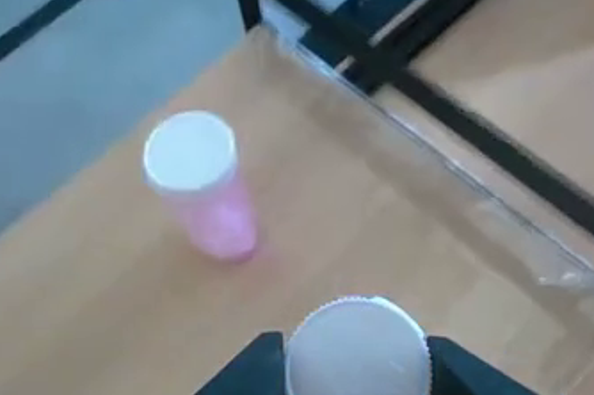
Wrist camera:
Q1. Ignore everything else; how wide is the pink bottle in cm? Leave out the unit.
A1. 2.4

Q2. Please compute the straight-line distance between the white cap seen at x=358, y=356 and the pink bottle seen at x=191, y=171. (Unit: cm) Leave out the unit.
A2. 8.7

Q3. Which one's nearer, the pink bottle or the white cap seen at x=358, y=356?
A3. white cap

